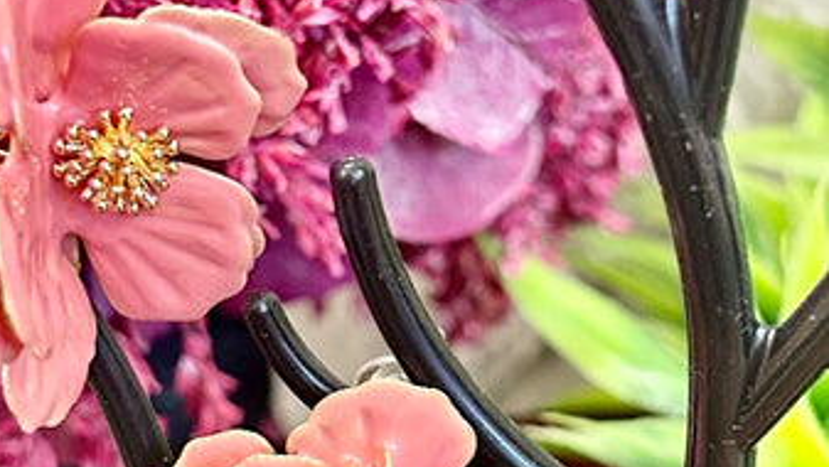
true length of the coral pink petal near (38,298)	2.5 centimeters
